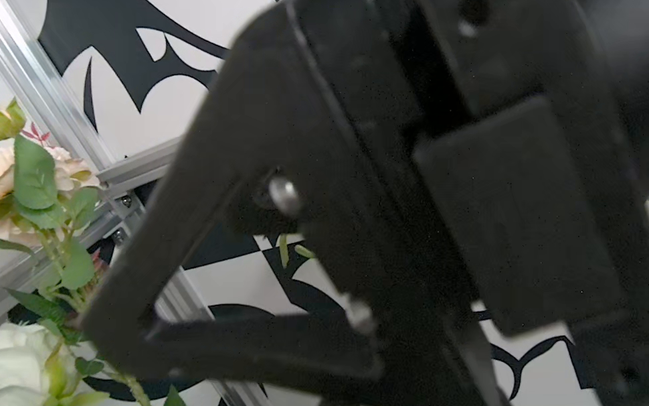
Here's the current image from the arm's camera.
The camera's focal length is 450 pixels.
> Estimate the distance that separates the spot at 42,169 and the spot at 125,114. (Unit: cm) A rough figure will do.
About 20cm apart.
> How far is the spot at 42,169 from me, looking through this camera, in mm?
Its depth is about 370mm.
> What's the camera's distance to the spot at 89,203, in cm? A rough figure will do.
42cm from the camera.
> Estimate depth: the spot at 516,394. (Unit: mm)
About 576mm from the camera.
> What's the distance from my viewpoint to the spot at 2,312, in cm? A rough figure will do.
Estimated at 50cm.
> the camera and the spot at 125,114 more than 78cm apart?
nope
